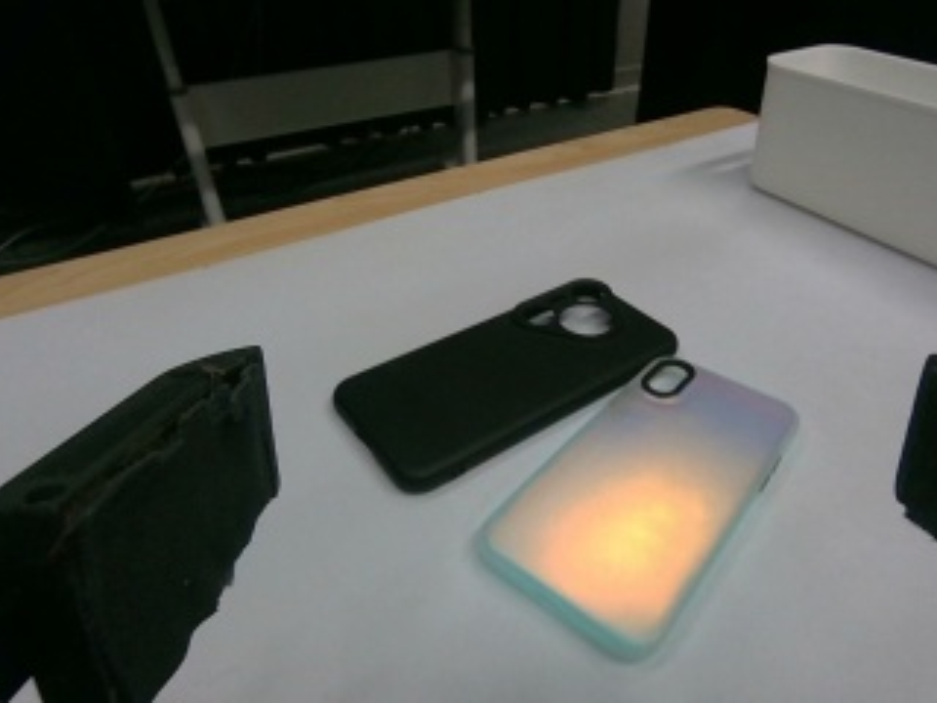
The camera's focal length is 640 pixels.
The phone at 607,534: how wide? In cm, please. About 7.1 cm.
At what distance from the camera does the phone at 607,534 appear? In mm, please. The depth is 237 mm.
